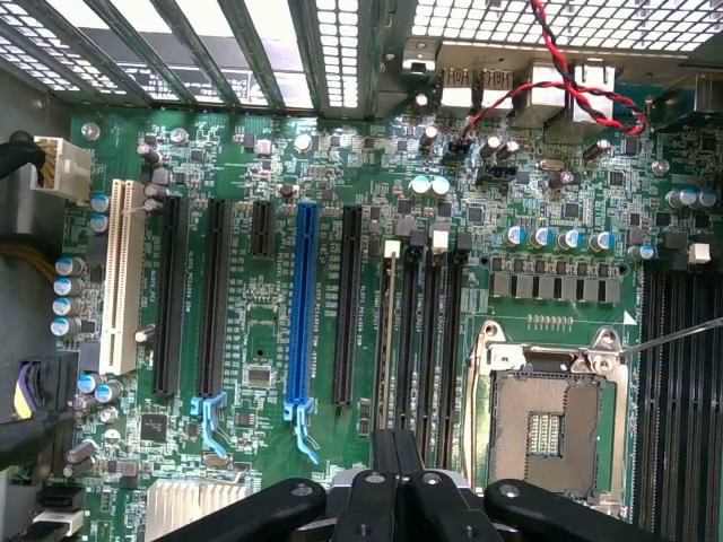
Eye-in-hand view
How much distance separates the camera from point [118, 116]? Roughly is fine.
Somewhere near 21 cm.
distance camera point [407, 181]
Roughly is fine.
Approximately 21 cm.
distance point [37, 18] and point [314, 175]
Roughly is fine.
Just about 11 cm.
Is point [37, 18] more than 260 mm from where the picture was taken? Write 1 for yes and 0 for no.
0
